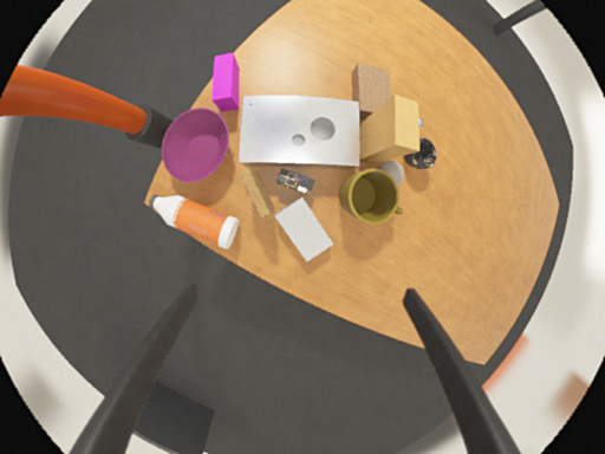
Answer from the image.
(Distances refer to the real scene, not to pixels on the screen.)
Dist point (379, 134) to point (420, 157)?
188 mm.
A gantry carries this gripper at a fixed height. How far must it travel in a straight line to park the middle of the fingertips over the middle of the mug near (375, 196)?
141 mm.
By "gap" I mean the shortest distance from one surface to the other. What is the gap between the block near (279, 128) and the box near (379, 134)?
13 mm.
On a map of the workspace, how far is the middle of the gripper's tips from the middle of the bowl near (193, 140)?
228 mm.
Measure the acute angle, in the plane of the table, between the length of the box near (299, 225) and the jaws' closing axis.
55°.
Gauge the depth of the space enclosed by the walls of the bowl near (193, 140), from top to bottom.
48 mm.
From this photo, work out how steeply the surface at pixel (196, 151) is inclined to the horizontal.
0°.
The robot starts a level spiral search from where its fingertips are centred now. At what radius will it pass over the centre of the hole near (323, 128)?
162 mm.
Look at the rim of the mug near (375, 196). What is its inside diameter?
83 mm.
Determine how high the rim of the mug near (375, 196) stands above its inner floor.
83 mm.
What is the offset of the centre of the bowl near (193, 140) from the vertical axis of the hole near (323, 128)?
234 mm.
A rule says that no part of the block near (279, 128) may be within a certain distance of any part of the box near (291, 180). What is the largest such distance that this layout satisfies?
7 mm.
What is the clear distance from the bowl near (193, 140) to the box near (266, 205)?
50 mm.
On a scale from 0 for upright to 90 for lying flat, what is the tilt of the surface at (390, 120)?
2°.
